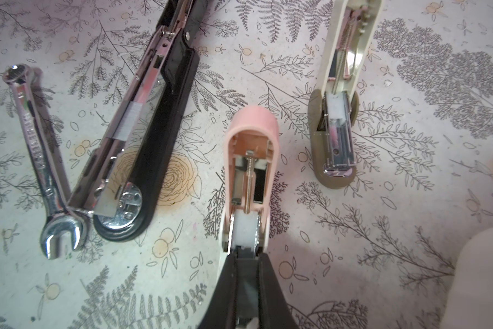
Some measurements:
[request] Suppose the chrome wrench at (64, 221) gets bumped leftward in the photo. Does that move it toward the centre?
[reply] no
[request] If a cursor moved straight across the picture from left to right, would it pass the stapler at (334, 99) before the chrome wrench at (64, 221)?
[reply] no
[request] Which side of the gripper, from the camera's view, would a correct description put the stapler at (334, 99) on, left or right?
[reply] right
